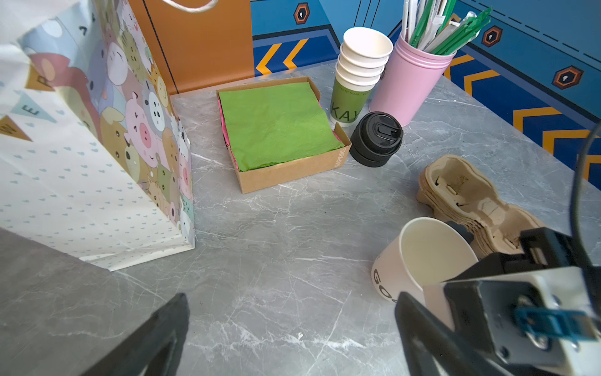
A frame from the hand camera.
Taking depth into account, the green napkin at (x=276, y=119) and the cardboard box at (x=257, y=179) are 125 millimeters apart.
The estimated width of the round black lid at (x=380, y=129) is 77 millimeters.
Width-wise, the green napkin at (x=276, y=119) comes in at 195 millimeters.
The range from the camera to the green napkin at (x=276, y=119) is 405 millimeters.
